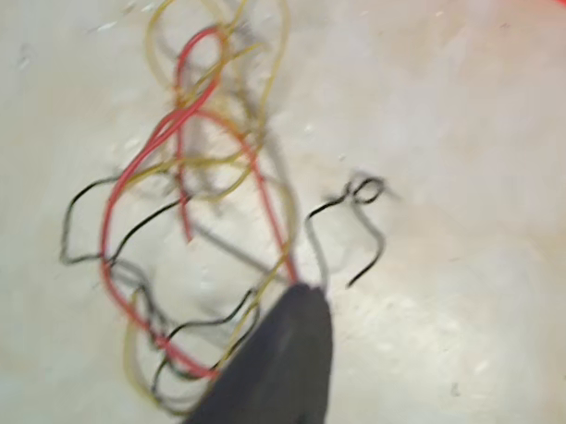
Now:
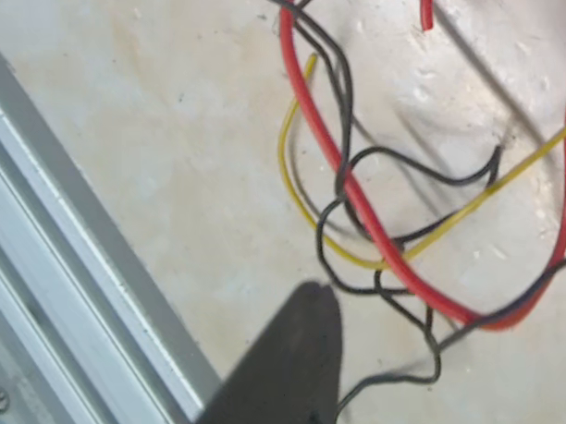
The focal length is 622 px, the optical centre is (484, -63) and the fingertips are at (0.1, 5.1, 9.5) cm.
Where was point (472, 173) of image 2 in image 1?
[234, 309]
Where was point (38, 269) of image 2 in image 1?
out of view
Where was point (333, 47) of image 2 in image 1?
[141, 276]
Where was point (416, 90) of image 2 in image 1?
[201, 282]
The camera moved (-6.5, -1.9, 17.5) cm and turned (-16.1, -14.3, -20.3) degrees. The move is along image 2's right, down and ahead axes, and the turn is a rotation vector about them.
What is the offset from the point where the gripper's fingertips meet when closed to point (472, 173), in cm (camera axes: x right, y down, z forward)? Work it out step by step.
Match in image 1: (234, 309)
Lens distortion: small, but non-square pixels can throw off triangulation
Depth ~ 16.8 cm
Right of the camera ~ -0.3 cm
Down from the camera ~ 5.9 cm
From the fingertips = (right, down, depth) - fingertips = (-0.3, 5.9, 16.8) - (0.1, 5.1, 9.5) = (-0.4, 0.8, 7.3) cm
If I closed now, would that point be between the fingertips? no
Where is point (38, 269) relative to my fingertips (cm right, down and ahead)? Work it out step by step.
Match in image 1: out of view, so can't triangulate
Depth ~ 22.5 cm
Right of the camera ~ -16.2 cm
Down from the camera ~ 11.2 cm
From the fingertips = (right, down, depth) - fingertips = (-16.2, 11.2, 22.5) - (0.1, 5.1, 9.5) = (-16.3, 6.1, 13.0) cm
If I closed now, would that point be between the fingertips? no
